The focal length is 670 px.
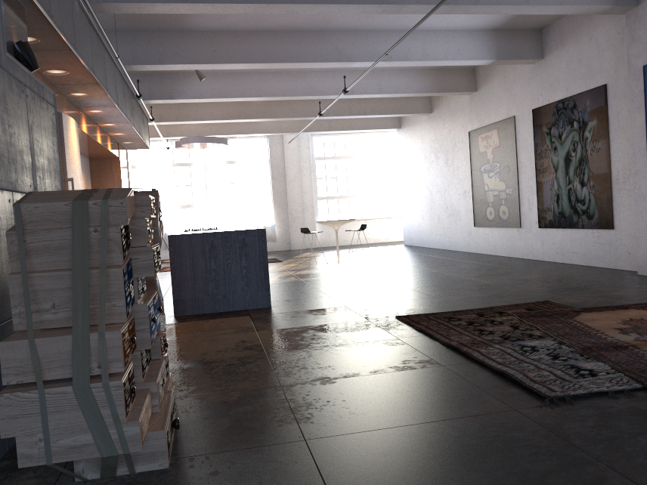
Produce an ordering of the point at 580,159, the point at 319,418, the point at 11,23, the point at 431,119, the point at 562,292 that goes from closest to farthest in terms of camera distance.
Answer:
the point at 319,418, the point at 11,23, the point at 562,292, the point at 580,159, the point at 431,119

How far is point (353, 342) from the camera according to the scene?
5.57 metres

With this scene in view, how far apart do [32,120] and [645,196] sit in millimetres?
7230

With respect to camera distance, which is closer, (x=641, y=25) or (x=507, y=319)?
(x=507, y=319)

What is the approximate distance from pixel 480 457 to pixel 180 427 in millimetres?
1631

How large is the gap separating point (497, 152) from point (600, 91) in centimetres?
369

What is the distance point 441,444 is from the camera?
302 centimetres

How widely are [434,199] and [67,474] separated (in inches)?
586

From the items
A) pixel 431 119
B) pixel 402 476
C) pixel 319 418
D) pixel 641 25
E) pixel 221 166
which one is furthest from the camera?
pixel 221 166

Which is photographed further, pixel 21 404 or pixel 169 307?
pixel 169 307

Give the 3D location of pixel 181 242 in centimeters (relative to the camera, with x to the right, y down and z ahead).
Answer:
(-166, 0, 799)

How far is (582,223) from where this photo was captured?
34.0 feet

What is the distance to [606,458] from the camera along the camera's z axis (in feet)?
8.84

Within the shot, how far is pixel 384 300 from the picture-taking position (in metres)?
8.04

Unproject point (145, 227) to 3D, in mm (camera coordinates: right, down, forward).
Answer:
(-902, -79, 3468)

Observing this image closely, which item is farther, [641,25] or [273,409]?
[641,25]

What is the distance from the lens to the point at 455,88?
45.8 feet

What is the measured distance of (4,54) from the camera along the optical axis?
13.0 ft

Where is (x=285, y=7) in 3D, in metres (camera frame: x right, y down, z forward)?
(-0.43, -2.68, 7.69)

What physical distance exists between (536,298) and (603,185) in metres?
3.41

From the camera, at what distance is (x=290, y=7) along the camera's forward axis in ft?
25.2

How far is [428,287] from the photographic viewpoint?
29.5 feet

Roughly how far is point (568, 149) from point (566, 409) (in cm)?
808
